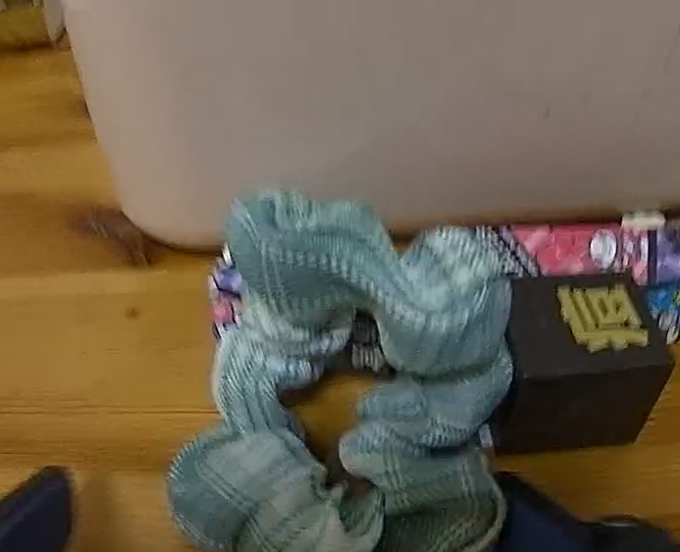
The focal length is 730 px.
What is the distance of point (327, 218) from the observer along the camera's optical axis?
134 millimetres

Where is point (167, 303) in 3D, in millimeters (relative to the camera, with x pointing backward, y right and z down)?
(-215, -51, 8)

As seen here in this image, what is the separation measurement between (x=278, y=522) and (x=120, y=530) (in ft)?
0.152

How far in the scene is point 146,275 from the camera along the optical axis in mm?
224

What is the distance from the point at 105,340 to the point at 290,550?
97mm

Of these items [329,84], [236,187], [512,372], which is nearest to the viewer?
[512,372]

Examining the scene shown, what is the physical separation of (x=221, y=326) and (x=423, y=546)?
0.082 m

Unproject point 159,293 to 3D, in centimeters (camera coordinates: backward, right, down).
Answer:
(-21.8, -5.5, 0.5)

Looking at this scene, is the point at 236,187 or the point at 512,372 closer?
the point at 512,372

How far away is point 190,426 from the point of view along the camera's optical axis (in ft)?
0.598

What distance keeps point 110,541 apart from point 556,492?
0.108 meters

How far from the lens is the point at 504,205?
22.1 cm

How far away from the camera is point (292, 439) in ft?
0.505

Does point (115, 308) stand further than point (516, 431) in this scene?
Yes

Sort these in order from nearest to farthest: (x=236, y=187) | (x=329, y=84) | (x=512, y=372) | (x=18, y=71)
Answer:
(x=512, y=372) → (x=329, y=84) → (x=236, y=187) → (x=18, y=71)

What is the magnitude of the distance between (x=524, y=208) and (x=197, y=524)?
5.41 inches

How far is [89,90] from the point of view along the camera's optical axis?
188 mm

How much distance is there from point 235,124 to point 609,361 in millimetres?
110

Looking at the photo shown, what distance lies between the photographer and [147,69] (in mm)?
173

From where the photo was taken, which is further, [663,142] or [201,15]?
[663,142]

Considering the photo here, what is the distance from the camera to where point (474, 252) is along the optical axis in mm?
134

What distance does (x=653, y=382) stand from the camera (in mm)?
163

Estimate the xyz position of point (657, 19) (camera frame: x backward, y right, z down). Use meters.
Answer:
(-0.176, 0.086, -0.069)
